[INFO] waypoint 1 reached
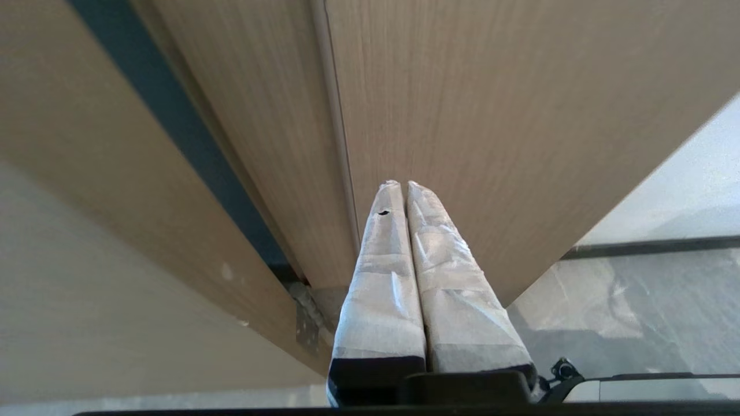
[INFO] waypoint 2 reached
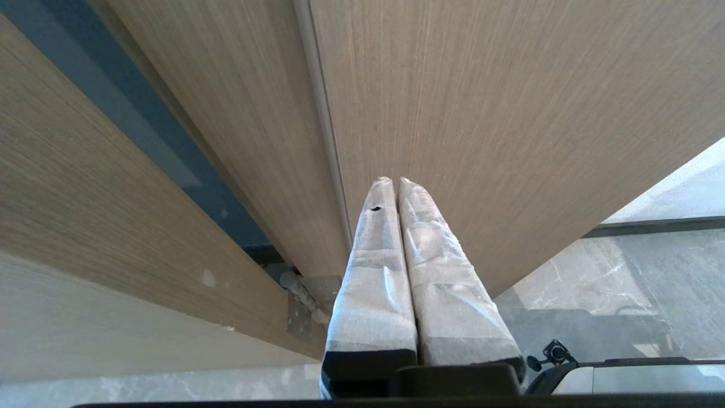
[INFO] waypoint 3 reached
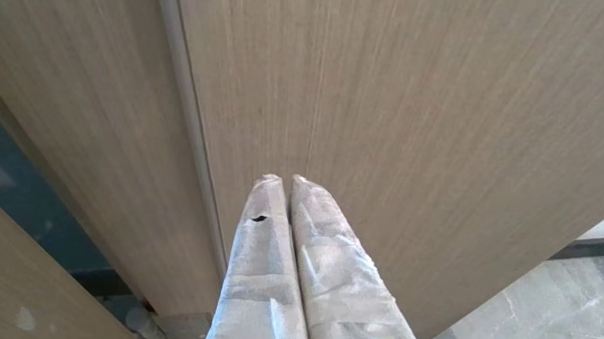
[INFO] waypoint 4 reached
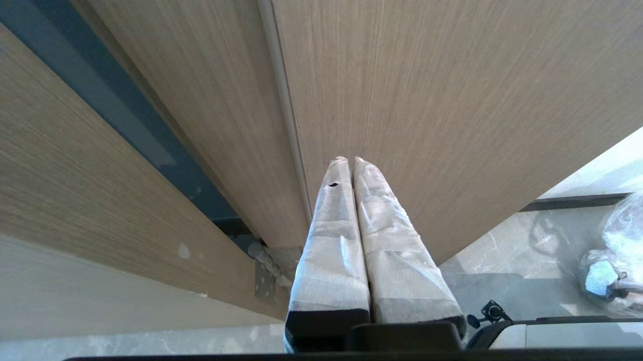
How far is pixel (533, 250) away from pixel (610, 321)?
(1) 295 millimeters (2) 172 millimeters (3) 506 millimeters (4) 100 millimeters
1
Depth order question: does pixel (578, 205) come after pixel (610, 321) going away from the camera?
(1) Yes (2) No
1
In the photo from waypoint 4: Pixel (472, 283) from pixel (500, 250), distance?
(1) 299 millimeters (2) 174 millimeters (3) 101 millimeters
3
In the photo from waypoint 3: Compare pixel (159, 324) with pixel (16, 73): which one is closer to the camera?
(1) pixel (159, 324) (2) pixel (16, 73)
2
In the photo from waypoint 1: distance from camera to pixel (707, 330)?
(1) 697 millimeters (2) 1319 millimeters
1
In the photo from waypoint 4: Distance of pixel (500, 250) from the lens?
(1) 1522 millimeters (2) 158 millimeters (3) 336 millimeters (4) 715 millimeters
4
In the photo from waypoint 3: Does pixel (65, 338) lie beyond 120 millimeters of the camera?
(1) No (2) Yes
2
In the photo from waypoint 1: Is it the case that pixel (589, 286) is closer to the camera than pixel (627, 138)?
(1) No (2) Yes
1
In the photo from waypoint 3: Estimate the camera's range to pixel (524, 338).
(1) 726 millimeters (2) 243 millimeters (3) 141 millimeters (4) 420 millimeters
1
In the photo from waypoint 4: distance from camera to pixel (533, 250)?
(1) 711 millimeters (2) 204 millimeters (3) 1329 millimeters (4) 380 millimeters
1
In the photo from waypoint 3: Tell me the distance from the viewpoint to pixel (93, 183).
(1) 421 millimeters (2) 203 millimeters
2
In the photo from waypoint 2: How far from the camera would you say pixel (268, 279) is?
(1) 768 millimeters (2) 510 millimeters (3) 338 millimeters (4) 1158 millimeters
3
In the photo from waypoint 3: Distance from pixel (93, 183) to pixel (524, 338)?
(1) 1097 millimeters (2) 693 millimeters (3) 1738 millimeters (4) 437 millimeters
2
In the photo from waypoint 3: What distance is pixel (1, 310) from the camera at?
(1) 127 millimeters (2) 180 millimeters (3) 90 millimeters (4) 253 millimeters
2
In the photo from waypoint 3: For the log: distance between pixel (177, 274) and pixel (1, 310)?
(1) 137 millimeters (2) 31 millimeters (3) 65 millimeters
1
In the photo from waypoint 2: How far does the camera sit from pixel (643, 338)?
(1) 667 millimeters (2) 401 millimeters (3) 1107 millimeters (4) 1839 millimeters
1
